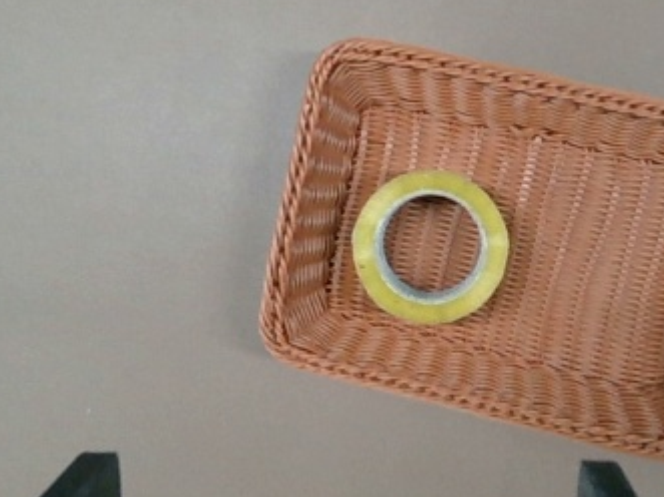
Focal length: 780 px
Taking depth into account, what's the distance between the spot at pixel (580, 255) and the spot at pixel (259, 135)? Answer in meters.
Estimated: 0.274 metres.

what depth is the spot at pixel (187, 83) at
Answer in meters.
It's roughly 0.645 metres from the lens.

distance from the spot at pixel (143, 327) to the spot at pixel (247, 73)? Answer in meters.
I get 0.227 metres.

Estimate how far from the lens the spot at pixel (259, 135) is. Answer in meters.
It's about 0.637 metres away.

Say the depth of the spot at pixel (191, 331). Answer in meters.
It's roughly 0.655 metres from the lens.

